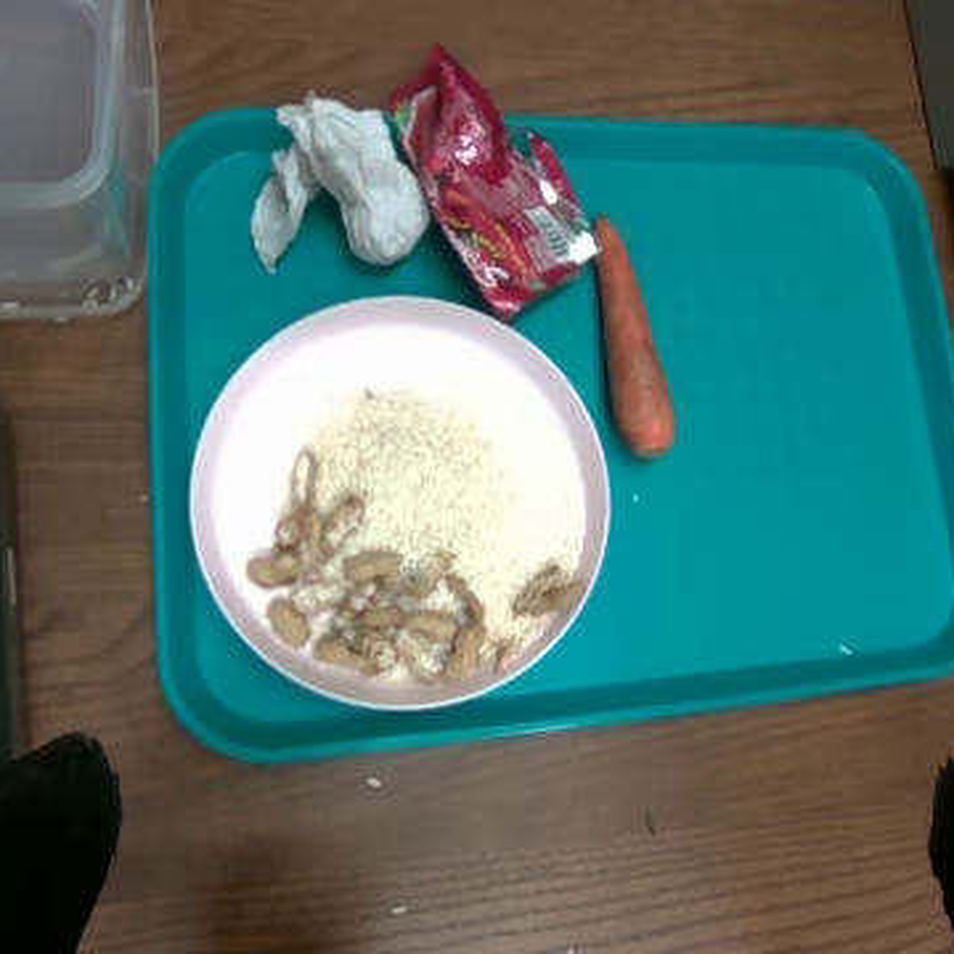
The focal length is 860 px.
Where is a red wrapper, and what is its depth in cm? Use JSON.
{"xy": [499, 189], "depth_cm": 42.6}
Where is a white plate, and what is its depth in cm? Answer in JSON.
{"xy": [380, 343], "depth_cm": 40.3}
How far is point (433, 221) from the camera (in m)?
0.431
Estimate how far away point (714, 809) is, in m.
0.407
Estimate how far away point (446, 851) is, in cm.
37.8
